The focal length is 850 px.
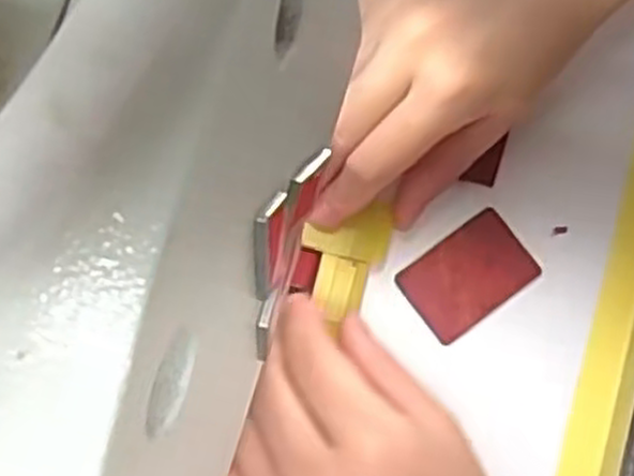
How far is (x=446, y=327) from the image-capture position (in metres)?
0.34

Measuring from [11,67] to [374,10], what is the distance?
24.4 centimetres

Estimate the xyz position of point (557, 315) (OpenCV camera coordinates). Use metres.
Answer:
(0.100, 0.032, 0.354)

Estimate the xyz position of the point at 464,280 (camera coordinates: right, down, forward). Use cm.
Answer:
(6.0, 1.7, 34.7)

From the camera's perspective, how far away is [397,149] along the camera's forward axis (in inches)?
11.95

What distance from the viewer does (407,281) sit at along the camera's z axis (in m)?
0.35

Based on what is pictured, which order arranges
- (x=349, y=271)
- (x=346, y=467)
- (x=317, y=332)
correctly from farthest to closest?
1. (x=349, y=271)
2. (x=317, y=332)
3. (x=346, y=467)

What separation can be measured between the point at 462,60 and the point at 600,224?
109 mm

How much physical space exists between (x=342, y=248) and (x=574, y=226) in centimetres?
9.9

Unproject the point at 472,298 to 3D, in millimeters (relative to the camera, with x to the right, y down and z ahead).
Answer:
(63, 25, 345)

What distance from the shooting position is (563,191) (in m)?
0.35

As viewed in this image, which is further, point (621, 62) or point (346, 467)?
point (621, 62)

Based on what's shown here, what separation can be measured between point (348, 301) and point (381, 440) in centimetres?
9.7

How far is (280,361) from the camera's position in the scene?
27.8 centimetres

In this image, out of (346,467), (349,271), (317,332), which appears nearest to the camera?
(346,467)

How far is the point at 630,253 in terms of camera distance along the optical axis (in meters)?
0.35

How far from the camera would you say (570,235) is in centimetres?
35.5

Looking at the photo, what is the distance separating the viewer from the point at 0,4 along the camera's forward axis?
90 millimetres

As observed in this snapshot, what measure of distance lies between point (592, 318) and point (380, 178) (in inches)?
4.56

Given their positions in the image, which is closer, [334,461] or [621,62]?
[334,461]

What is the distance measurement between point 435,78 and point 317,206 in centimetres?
7.5

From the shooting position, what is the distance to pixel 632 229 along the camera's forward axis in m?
0.35
